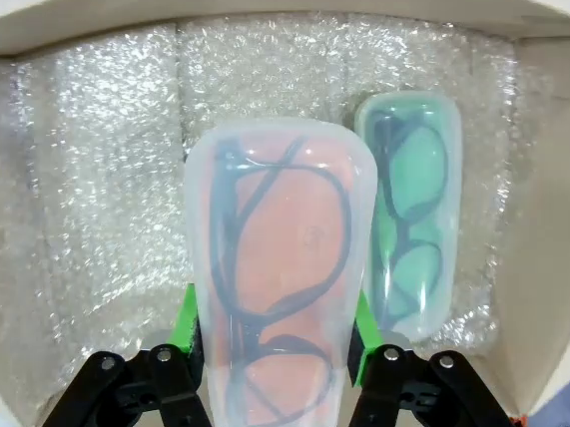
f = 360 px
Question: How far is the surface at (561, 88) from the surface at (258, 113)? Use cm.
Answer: 18.5 cm

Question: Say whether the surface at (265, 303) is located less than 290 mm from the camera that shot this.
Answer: Yes

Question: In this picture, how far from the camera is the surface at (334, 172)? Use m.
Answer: 0.114 m

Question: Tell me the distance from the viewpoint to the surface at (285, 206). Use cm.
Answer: 11.4 cm

